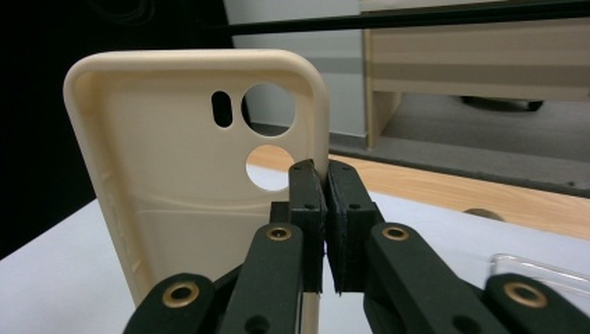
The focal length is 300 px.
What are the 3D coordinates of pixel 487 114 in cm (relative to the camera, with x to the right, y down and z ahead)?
(110.0, -29.3, 170.8)

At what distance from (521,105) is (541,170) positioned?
640mm

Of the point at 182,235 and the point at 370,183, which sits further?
the point at 370,183

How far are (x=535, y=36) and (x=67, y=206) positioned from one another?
1.752 meters

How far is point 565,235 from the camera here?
1.013 feet

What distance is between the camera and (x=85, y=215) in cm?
47.6

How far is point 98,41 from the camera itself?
120.8 centimetres

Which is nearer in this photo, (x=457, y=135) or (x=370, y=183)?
(x=370, y=183)

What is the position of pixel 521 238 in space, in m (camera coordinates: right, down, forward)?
(0.238, 0.076, 0.315)

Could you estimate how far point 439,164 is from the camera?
4.655ft

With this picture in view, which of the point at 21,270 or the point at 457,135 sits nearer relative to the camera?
the point at 21,270

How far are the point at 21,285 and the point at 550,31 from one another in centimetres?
147.3

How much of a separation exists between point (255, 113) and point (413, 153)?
3.144 ft

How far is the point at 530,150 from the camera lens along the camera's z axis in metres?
1.386

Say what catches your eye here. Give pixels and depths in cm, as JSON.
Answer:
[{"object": "case", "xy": [188, 188], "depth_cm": 10.4}]

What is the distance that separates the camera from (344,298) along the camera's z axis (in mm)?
293

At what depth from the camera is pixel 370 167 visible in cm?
49.2

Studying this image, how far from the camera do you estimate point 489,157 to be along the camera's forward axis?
1.394 meters
